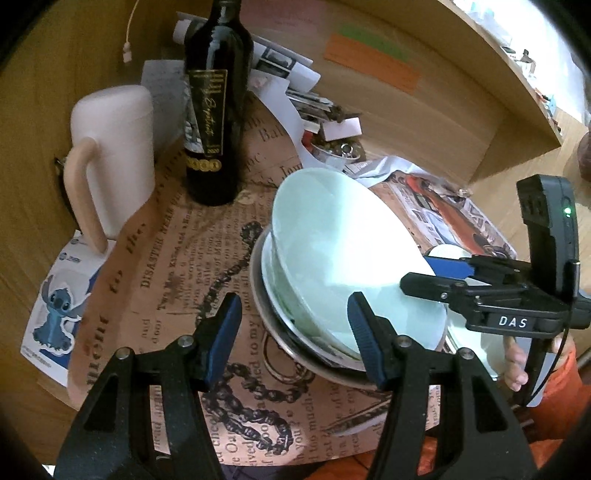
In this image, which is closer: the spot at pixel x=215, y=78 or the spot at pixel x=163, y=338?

The spot at pixel x=163, y=338

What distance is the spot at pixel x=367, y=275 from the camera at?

17.5 cm

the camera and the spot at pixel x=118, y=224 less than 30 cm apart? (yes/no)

Yes

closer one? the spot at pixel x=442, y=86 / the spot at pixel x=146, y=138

The spot at pixel x=146, y=138

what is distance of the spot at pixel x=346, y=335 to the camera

14.1 cm

